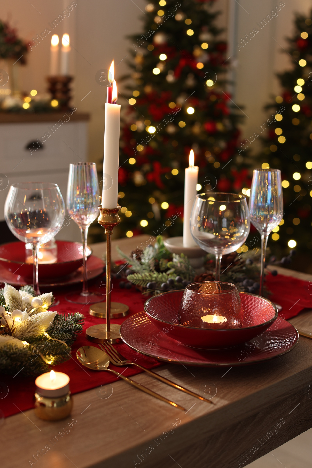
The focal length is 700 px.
(1) What's the camera's distance to the small gold candle holder at 108,329?
a. 216.9 cm
b. 837.2 cm
c. 110.4 cm
d. 426.1 cm
Solution: c. 110.4 cm
(2) Is the wine glass at 83,216 more remote from the camera than the red bowl at 210,337?
a. Yes
b. No
Solution: a. Yes
(3) How far does the camera sit from the red dinner plate at 208,358?
a. 101.0 cm
b. 49.5 cm
Solution: a. 101.0 cm
(4) Are the camera and the point at 45,384 separated by more than 70 cm?
a. No
b. Yes
Solution: b. Yes
(5) Next, the distance between the small gold candle holder at 108,329 and the point at 127,399.
a. 5.4 cm
b. 32.7 cm
c. 17.9 cm
d. 9.8 cm
Solution: c. 17.9 cm
(6) How long would a straight line from the red bowl at 210,337 to the wine glass at 83,216 be?
a. 104.4 cm
b. 162.8 cm
c. 67.0 cm
d. 43.0 cm
Solution: d. 43.0 cm
(7) How far does the point at 223,303 lie from the point of view of this shot?
a. 102.2 cm
b. 49.7 cm
Solution: a. 102.2 cm
